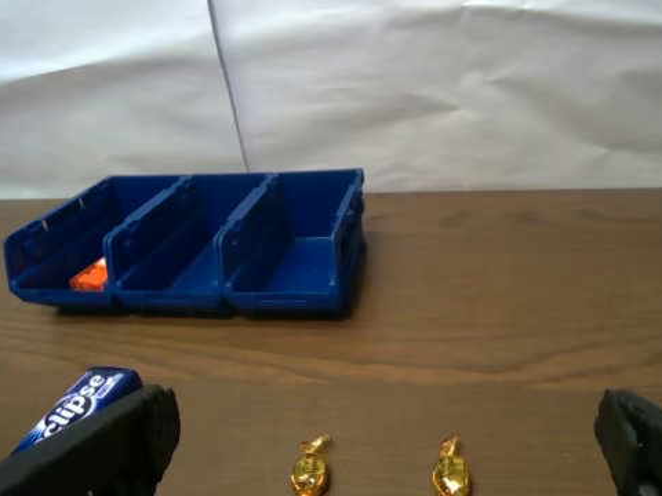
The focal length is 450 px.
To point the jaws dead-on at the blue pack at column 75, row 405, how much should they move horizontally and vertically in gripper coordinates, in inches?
Move 8.1 inches left and 5.9 inches down.
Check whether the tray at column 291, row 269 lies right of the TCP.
no
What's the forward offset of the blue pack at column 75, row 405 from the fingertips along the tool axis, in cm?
The blue pack at column 75, row 405 is 13.0 centimetres ahead.
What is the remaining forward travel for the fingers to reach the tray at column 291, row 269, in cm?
About 32.3 centimetres, forward only.
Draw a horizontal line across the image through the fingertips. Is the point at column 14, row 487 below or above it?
The point at column 14, row 487 appears below the fingertips in the image.
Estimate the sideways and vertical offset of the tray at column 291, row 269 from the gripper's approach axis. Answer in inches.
Move 4.3 inches left and 6.3 inches down.
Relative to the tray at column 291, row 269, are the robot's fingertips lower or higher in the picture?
The robot's fingertips are lower in the picture.
